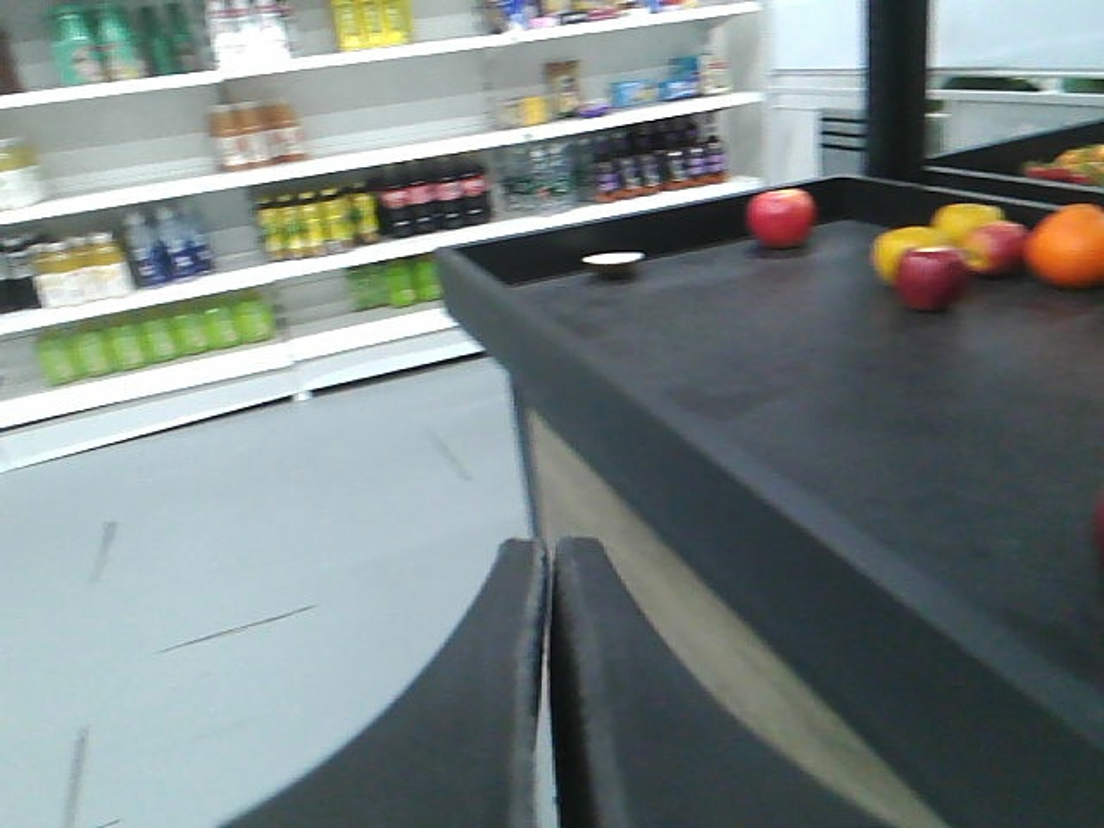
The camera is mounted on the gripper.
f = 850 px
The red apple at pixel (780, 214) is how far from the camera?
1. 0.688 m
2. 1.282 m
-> 2
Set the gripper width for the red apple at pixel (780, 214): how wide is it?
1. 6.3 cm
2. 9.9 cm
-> 2
